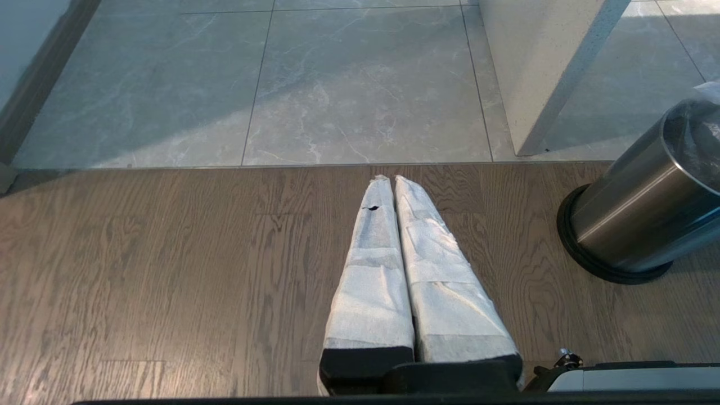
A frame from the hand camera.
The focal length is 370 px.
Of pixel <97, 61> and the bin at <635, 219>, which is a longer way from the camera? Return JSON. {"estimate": "pixel <97, 61>"}
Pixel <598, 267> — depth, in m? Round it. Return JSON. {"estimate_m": 0.72}
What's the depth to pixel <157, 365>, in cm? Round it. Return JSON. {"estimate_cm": 68}
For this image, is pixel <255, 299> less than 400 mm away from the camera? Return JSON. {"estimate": false}
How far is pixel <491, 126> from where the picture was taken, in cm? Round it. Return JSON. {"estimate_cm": 92}
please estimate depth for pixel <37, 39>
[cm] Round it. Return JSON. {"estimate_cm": 101}
